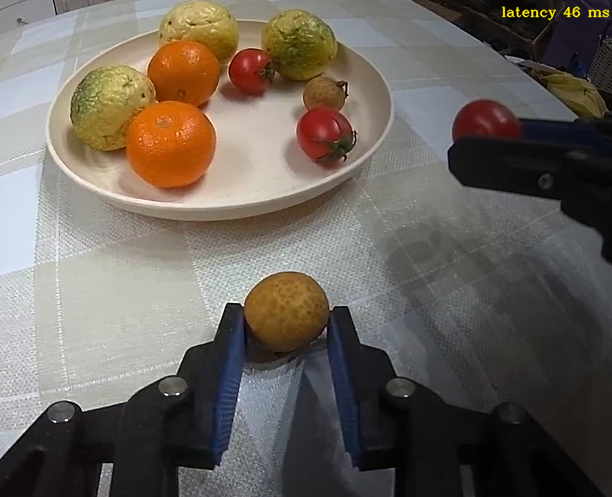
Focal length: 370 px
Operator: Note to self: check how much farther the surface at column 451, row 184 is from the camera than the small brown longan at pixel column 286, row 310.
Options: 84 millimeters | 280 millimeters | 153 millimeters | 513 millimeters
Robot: 84 millimeters
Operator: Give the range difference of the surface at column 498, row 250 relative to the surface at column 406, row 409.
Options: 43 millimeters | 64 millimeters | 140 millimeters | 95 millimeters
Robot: 95 millimeters
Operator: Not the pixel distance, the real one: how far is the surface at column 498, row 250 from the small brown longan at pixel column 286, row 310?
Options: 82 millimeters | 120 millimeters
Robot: 120 millimeters
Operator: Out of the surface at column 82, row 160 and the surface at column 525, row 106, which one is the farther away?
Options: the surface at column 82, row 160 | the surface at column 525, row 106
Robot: the surface at column 525, row 106
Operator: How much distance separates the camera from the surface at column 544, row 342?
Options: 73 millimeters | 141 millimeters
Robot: 141 millimeters
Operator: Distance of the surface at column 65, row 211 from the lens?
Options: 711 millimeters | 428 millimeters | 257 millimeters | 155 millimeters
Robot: 155 millimeters
